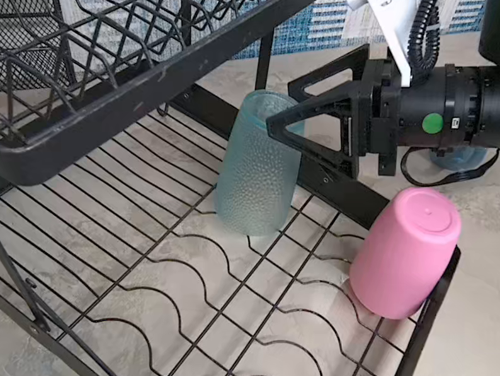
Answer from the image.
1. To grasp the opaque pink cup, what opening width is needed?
around 6.9cm
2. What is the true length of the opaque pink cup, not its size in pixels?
around 11.7cm
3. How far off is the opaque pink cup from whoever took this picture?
around 35.2cm
